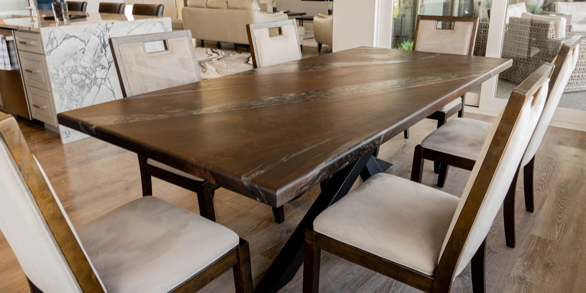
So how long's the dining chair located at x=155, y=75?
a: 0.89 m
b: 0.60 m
a

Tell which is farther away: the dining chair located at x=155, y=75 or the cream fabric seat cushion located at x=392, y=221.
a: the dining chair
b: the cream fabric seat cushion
a

